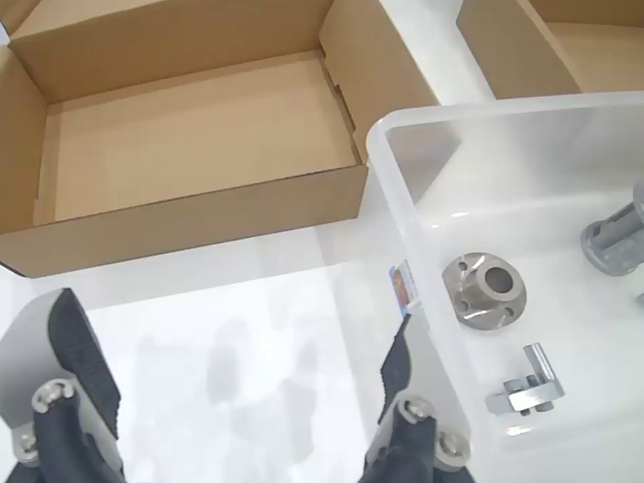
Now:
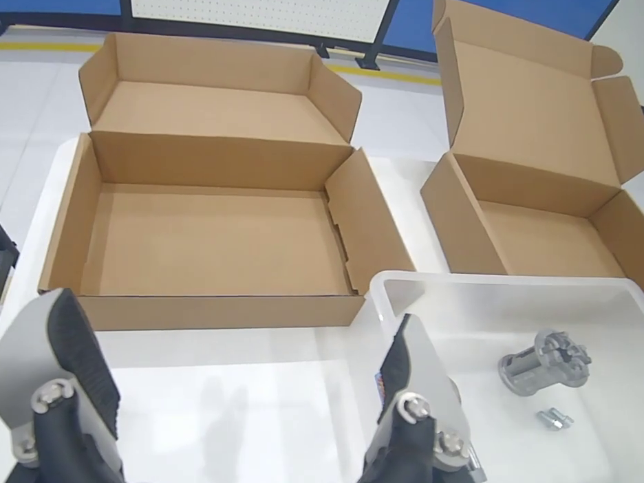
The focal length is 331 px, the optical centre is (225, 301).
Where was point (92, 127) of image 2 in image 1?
[11, 37]
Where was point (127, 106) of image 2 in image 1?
[58, 4]
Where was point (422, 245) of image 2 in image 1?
[464, 92]
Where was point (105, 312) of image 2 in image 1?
[46, 249]
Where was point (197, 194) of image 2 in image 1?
[157, 90]
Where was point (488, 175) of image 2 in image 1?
out of view
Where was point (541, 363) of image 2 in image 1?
out of view
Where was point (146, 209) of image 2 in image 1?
[100, 124]
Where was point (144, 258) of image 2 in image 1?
[102, 181]
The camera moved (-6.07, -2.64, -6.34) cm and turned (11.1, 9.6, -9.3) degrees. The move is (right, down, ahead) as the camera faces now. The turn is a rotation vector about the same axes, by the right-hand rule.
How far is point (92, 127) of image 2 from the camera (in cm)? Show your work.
Match in image 1: (11, 37)
Lens distortion: too large to triangulate
Depth ≈ 36.1 cm
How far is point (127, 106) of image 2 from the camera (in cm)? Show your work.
Match in image 1: (58, 4)
Lens distortion: too large to triangulate
Depth ≈ 42.0 cm
